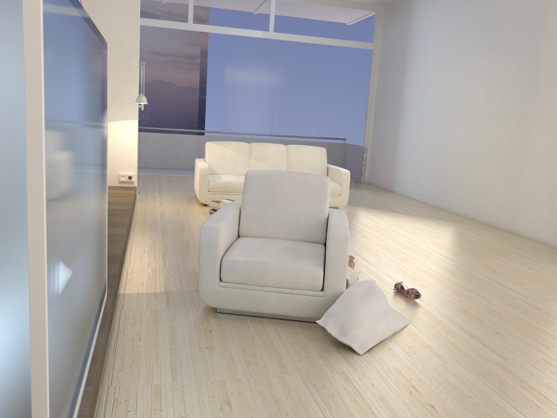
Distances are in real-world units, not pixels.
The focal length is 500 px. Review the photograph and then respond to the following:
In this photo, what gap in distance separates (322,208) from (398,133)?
627cm

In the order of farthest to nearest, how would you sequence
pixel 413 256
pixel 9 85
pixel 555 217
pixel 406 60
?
pixel 406 60, pixel 555 217, pixel 413 256, pixel 9 85

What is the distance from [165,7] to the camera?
15.3 metres

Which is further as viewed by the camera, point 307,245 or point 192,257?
point 192,257

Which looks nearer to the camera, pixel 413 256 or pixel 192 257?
pixel 192 257

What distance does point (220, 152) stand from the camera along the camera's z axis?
731 cm

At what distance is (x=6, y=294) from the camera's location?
116cm

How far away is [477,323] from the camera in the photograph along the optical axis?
3280 mm

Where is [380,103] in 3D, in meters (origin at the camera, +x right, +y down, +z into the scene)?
(2.06, -2.12, 10.12)

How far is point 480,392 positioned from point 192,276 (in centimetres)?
221

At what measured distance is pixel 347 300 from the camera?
9.67 ft

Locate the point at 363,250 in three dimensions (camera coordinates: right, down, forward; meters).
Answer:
(0.84, 0.41, 4.97)

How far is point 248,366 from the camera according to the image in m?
2.51

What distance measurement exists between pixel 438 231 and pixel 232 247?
3.65 m

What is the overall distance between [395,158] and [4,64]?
8846 mm

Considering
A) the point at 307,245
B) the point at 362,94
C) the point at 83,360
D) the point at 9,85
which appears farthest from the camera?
the point at 362,94

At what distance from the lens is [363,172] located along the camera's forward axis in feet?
34.9

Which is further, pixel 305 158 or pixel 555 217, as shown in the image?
pixel 305 158

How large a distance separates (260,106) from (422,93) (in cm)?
312

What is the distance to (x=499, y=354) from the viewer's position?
283cm

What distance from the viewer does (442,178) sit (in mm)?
7919

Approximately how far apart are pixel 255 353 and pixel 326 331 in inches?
20.8

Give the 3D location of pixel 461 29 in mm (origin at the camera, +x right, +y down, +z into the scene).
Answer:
(2738, -2692, 7496)
